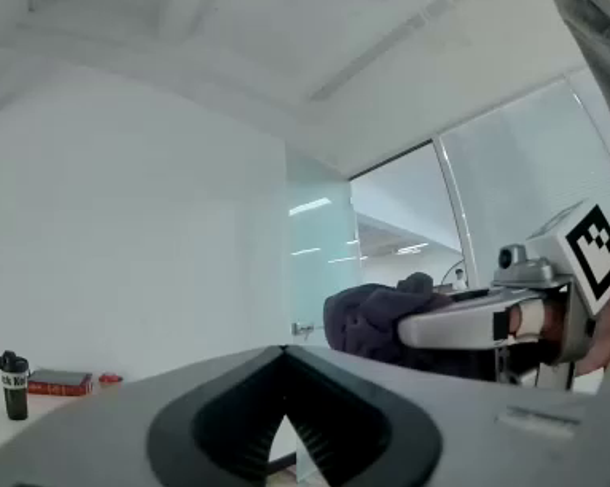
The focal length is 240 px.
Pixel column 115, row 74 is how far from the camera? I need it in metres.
around 1.106m
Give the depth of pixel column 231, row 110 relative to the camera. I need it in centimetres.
around 168.1cm
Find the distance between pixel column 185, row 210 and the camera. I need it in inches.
around 51.1in
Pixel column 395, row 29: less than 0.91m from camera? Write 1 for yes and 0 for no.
0
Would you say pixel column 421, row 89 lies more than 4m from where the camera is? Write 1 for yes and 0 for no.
0
